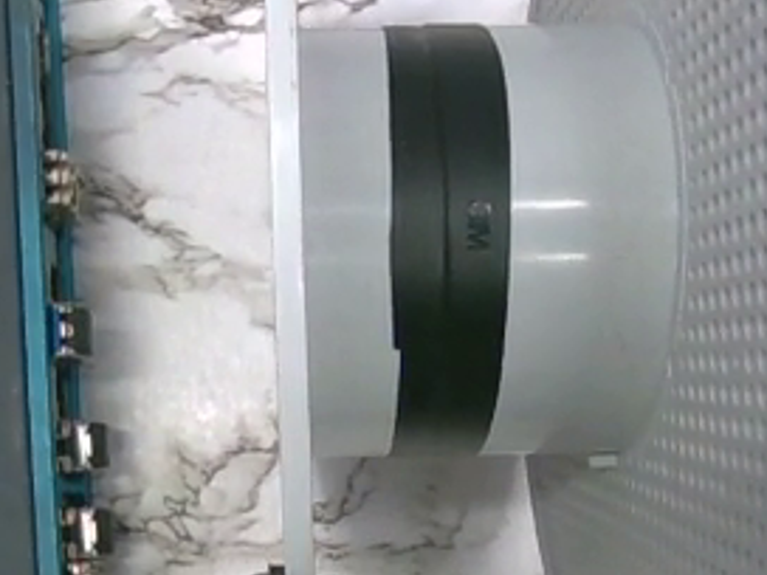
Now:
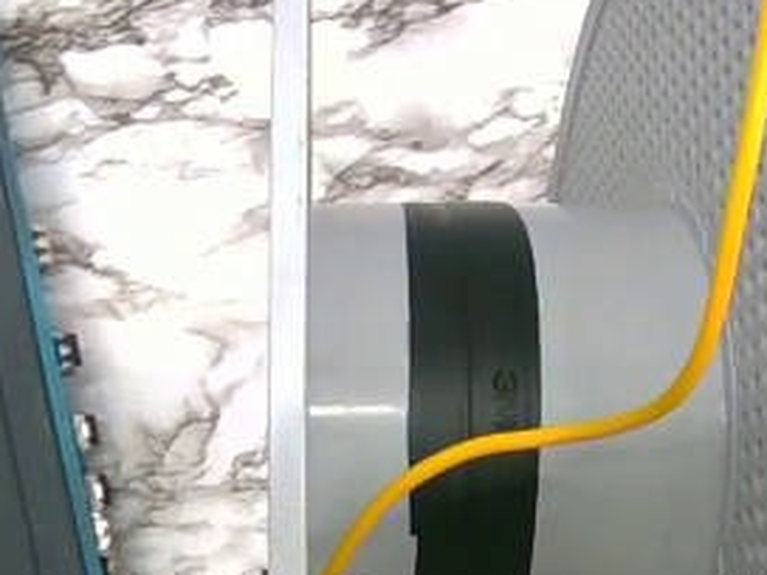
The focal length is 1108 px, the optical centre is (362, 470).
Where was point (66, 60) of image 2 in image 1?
out of view
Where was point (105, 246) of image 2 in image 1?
[164, 194]
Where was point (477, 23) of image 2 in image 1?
out of view
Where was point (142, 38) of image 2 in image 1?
out of view
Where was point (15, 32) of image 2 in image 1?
out of view
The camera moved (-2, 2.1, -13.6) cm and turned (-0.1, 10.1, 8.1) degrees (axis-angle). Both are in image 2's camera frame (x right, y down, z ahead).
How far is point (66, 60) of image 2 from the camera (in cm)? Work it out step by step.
Same point in image 1: out of view, so can't triangulate
Estimated depth ≈ 43.7 cm
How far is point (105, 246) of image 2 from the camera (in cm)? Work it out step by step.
Same point in image 1: (164, 194)
Lens distortion: small
With the camera's turn undone = (164, 194) rotated by (0.1, -10.1, -8.1) degrees = (-86, 224)
Shift in x = -86 − 105 = -191 px
Pixels from centre = -86 − 362 = -448 px
Depth = (focal length × move right − pixels from centre × move ahead) ÷ shift = (1108 × (-2) − (-448) × (-13.6)) ÷ (-191) = (-2216 − 6092.8) ÷ (-191) = -8308.8 ÷ (-191) = 43.5 cm
